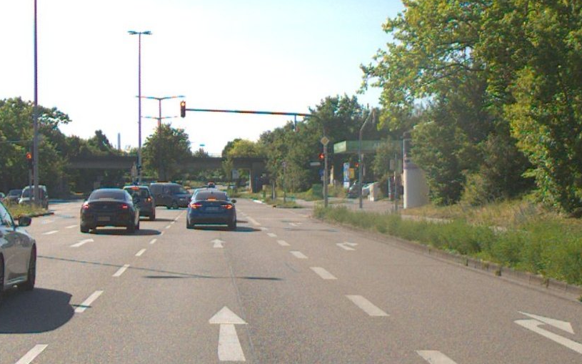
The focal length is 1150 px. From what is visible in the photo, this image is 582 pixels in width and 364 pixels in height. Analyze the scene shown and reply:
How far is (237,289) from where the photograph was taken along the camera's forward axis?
1745 centimetres

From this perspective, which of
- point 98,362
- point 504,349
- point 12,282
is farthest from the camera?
point 12,282

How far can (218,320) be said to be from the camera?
13345mm

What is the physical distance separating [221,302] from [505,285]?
583 centimetres

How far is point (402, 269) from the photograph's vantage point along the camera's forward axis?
2294 cm

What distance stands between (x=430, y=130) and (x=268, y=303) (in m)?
38.6

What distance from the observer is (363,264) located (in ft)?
79.4

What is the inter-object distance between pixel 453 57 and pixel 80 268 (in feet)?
109

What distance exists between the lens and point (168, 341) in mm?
11503

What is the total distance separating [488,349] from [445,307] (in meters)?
4.14

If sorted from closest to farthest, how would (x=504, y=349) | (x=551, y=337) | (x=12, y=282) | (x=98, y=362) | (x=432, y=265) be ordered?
(x=98, y=362) < (x=504, y=349) < (x=551, y=337) < (x=12, y=282) < (x=432, y=265)

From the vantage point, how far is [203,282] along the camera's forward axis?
1877 cm

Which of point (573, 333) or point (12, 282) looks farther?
point (12, 282)

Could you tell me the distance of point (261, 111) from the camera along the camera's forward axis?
64.0 meters

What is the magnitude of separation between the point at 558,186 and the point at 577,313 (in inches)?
788

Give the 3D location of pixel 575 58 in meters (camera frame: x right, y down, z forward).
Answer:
(7.94, -3.29, 32.60)

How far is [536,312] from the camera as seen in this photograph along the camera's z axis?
15.0 metres

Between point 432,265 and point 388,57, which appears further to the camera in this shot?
point 388,57

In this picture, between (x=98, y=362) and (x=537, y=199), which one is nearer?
(x=98, y=362)

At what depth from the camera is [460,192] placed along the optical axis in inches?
2113

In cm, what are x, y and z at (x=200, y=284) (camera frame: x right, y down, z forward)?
(-146, 156, 1849)

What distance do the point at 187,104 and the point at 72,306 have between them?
49124 mm

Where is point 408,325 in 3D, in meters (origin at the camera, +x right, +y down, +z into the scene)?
(1.34, 1.56, 13.23)
